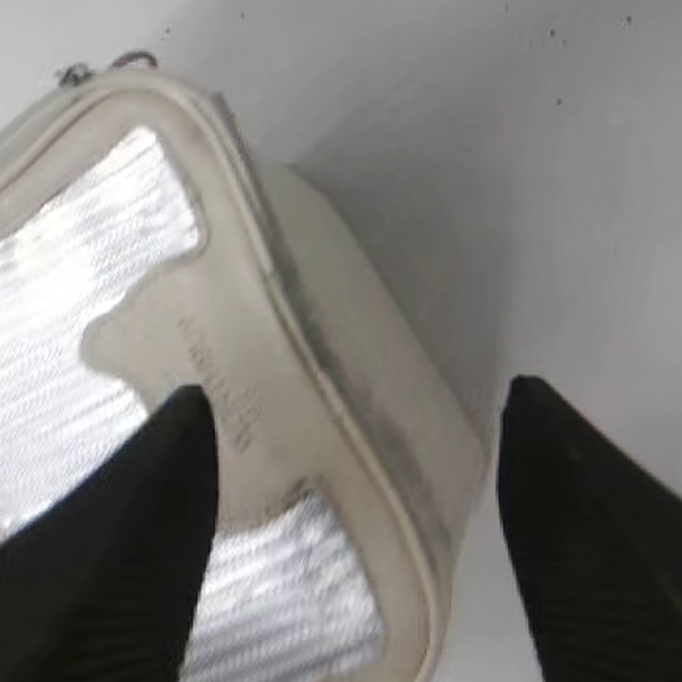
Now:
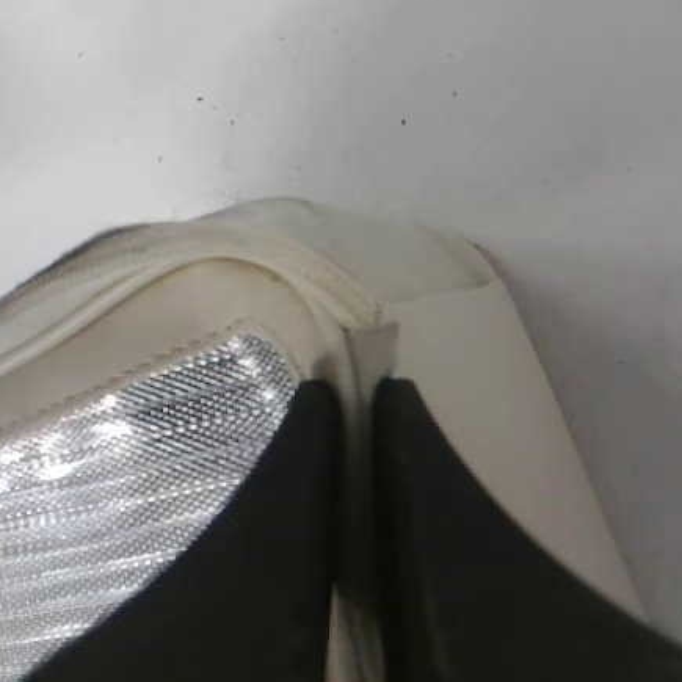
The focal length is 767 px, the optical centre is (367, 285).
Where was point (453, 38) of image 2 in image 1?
[277, 36]
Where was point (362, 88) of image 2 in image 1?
[222, 78]
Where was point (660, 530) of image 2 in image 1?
[463, 318]
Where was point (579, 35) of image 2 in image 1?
[355, 20]
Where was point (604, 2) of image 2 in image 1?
out of view
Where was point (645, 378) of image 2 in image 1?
[435, 222]
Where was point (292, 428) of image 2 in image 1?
on the gripper
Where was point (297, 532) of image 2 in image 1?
on the gripper
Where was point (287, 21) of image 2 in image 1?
[164, 44]
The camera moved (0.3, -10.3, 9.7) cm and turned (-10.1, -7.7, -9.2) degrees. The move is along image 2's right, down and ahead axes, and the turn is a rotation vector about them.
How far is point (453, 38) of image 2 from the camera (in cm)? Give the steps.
Match in image 1: (277, 36)
Lens distortion: small
With the camera's turn undone = (277, 36) rotated by (10.1, 7.7, 9.2) degrees = (433, -127)
Disparity in y = -127 − 38 = -165 px
Pixels from centre = -127 − 285 = -412 px
Depth = (focal length × move down − pixels from centre × move ahead) ÷ disparity = (767 × (-10.3) − (-412) × 9.7) ÷ (-165) = (-7900.1 − (-3996.4)) ÷ (-165) = -3903.7 ÷ (-165) = 23.7 cm
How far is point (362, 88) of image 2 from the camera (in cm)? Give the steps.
Match in image 1: (222, 78)
Lens distortion: small
With the camera's turn undone = (222, 78) rotated by (10.1, 7.7, 9.2) degrees = (368, -85)
Disparity in y = -85 − 88 = -173 px
Pixels from centre = -85 − 285 = -370 px
Depth = (focal length × move down − pixels from centre × move ahead) ÷ disparity = (767 × (-10.3) − (-370) × 9.7) ÷ (-173) = (-7900.1 − (-3589)) ÷ (-173) = -4311.1 ÷ (-173) = 24.9 cm
